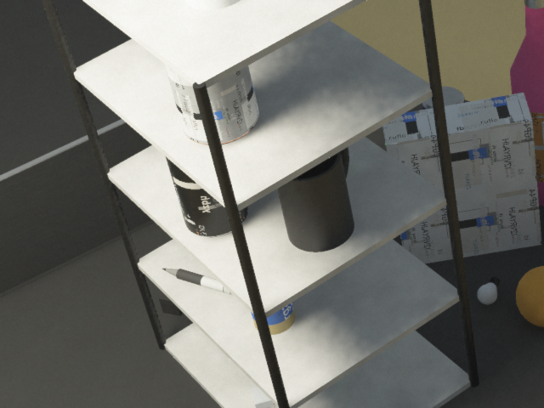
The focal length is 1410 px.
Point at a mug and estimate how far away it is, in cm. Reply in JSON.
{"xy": [319, 206], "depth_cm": 134.6}
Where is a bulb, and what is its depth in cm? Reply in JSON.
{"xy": [489, 291], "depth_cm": 166.4}
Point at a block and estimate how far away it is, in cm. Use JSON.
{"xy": [261, 399], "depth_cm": 160.5}
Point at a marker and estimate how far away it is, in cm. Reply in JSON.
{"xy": [197, 279], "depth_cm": 157.4}
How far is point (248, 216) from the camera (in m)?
1.44
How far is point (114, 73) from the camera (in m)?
1.44
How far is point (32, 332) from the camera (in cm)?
178.4
